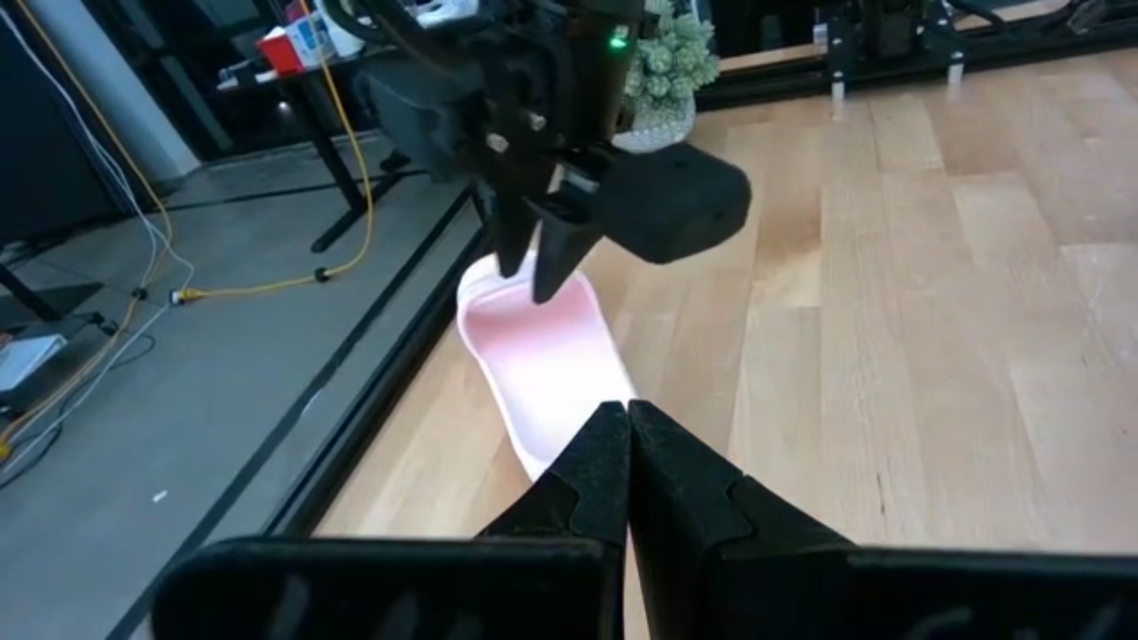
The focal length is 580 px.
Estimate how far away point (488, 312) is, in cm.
40.9
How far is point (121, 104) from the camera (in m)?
4.36
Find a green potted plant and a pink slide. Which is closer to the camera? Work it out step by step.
Green potted plant: pixel (673, 70), depth ~ 54.3 cm
Pink slide: pixel (543, 347), depth ~ 41.4 cm
Comparison: 41.4 < 54.3
Closer: pink slide
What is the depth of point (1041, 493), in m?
0.26
